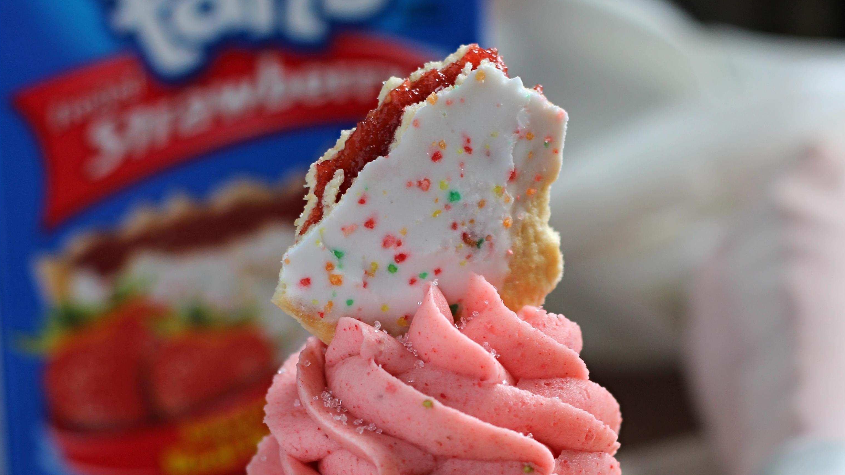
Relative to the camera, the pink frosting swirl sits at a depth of 323 millimetres.
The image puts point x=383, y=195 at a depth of 325 millimetres.
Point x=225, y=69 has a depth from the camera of 481 millimetres.
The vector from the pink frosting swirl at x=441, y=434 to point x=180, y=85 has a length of 183 millimetres.
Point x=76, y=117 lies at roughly 470 millimetres from the camera.
